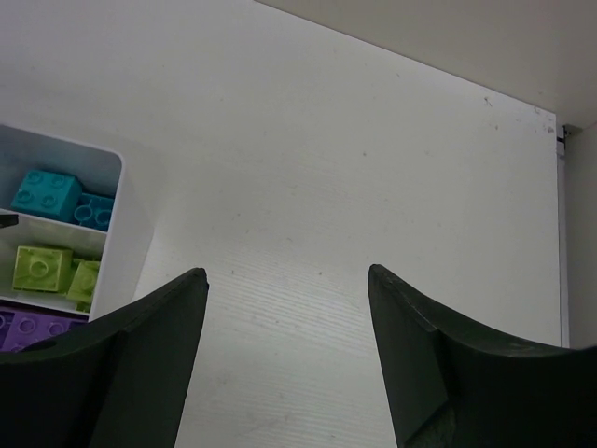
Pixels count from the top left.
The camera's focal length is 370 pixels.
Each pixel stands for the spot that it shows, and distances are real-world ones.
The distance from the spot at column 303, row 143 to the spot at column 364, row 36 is 18.5 centimeters.
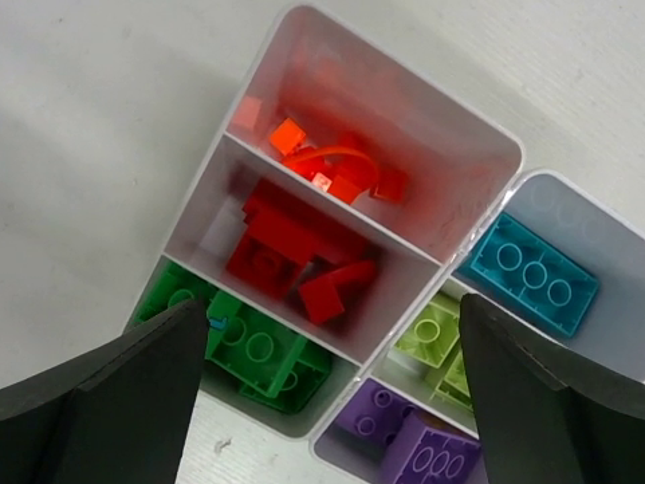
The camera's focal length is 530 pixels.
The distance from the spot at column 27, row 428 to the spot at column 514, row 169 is 15.9 centimeters.
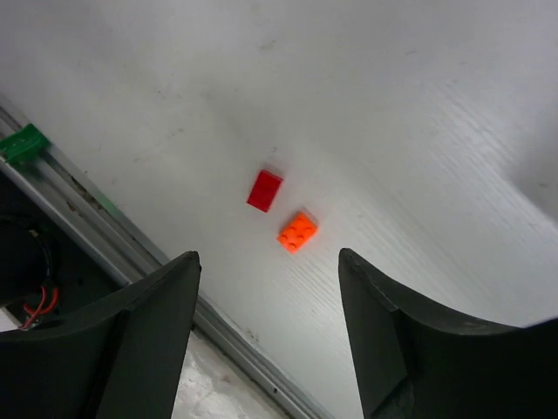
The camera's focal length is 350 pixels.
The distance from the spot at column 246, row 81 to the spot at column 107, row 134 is 10.9 centimeters.
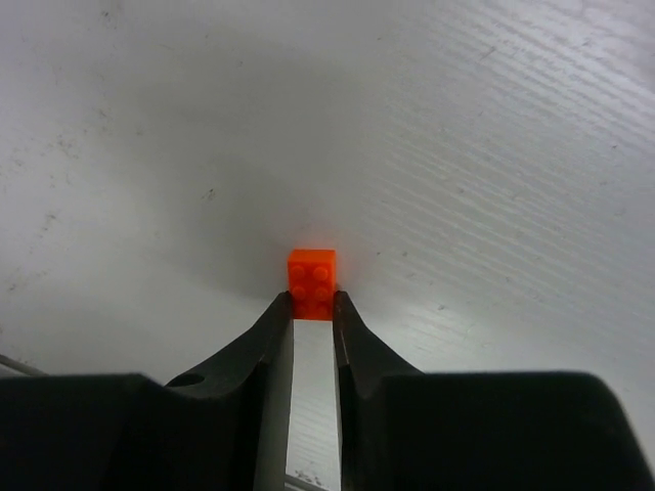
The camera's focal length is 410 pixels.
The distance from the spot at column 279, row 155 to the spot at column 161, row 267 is 6.5 centimeters.
